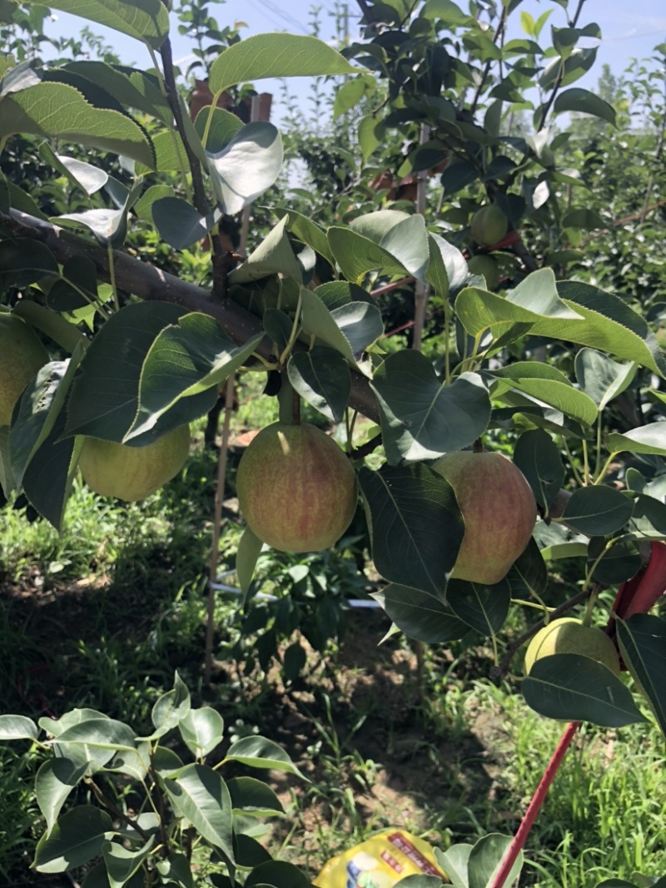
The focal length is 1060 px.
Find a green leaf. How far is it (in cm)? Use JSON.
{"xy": [276, 61], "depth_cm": 66.1}
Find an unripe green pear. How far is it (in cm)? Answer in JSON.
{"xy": [489, 513], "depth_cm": 67.1}
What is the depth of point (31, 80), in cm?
59.1
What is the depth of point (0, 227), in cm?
68.1
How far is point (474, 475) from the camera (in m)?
0.683
